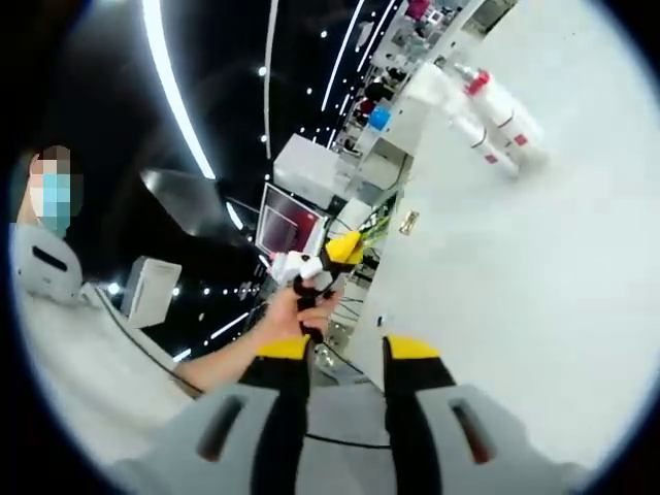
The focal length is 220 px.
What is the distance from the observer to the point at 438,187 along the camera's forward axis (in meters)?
0.451

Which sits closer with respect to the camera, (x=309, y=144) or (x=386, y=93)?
(x=386, y=93)

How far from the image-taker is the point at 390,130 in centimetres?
262.0

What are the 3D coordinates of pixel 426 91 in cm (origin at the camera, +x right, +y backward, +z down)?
(10.1, -20.8, -18.8)

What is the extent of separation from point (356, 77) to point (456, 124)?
6186mm

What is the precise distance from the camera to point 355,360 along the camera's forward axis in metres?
0.438

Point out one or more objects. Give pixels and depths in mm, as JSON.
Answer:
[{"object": "white table", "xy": [516, 309], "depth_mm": 156}]

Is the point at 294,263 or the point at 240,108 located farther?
the point at 240,108

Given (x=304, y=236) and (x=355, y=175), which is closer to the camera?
(x=304, y=236)

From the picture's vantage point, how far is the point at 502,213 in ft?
0.747

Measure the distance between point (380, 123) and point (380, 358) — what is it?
9.997 feet

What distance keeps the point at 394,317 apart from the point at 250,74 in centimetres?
341.3

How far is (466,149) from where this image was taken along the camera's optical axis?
38.3 centimetres

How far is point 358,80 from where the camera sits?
4655 millimetres

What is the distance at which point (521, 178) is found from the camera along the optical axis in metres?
0.206

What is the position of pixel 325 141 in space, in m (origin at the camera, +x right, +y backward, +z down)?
(-0.494, -4.997, -2.495)

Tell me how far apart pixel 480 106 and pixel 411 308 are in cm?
32.2

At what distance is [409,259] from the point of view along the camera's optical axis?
442mm
